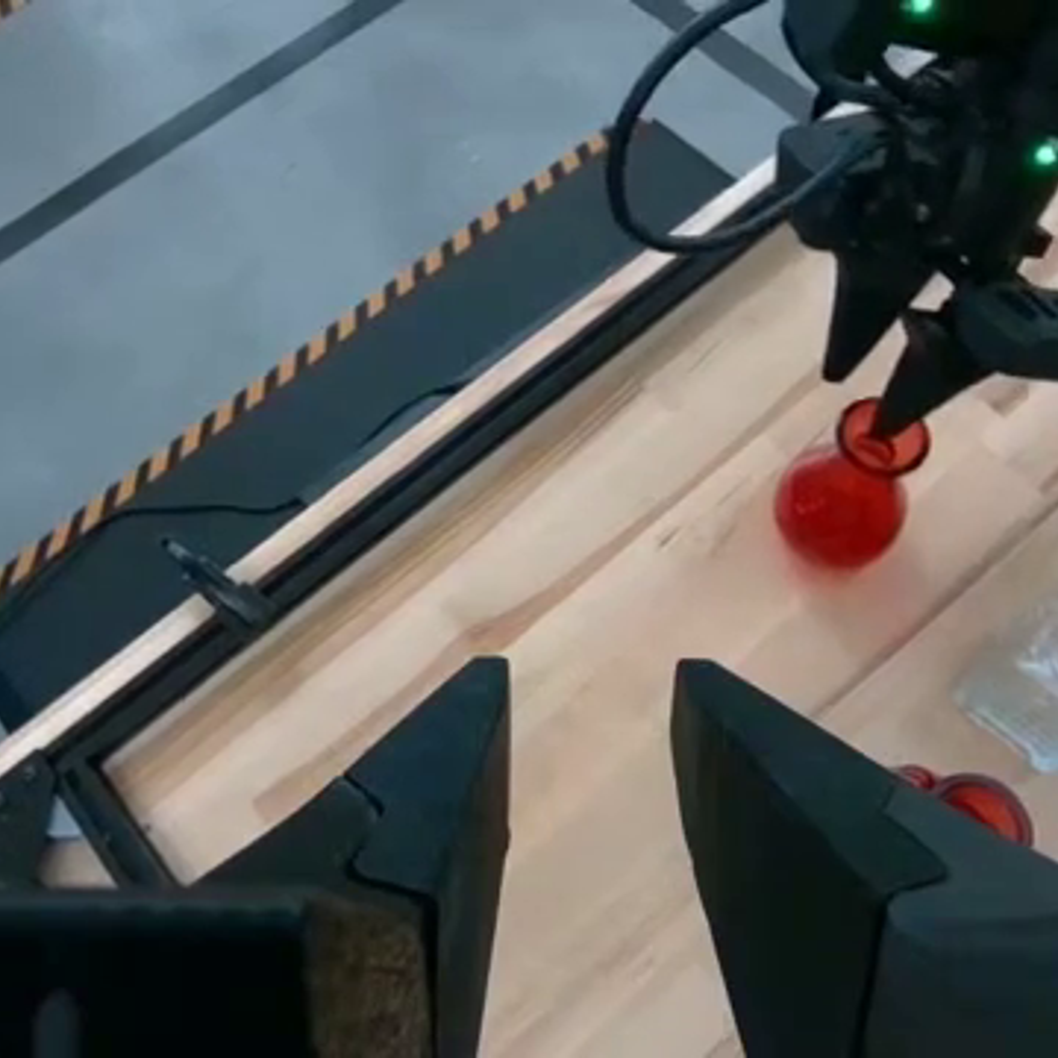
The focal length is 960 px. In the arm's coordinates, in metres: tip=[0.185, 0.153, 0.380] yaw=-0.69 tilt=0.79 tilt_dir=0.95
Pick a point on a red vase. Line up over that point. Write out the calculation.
Red vase: pixel (841, 504)
Spot straight below the gripper: (599, 919)
Offset right in the image: about 0.130 m
Offset up in the image: about 0.191 m
Image right, in the arm's axes = (cos(yaw), sin(yaw)) = (cos(-0.69), sin(-0.69)) = (0.771, -0.637)
Image up, in the arm's axes = (-sin(yaw), cos(yaw)) = (0.637, 0.771)
Move = offset right * image right + offset up * image up = 0.130 * (0.771, -0.637) + 0.191 * (0.637, 0.771) = (0.222, 0.064) m
Goal = tip + move = (0.185, 0.153) + (0.222, 0.064) = (0.407, 0.217) m
Length of the move = sqrt(0.222^2 + 0.064^2) = 0.231 m
Lined up to begin with (within 0.02 m)? 0.231 >= 0.02, so no
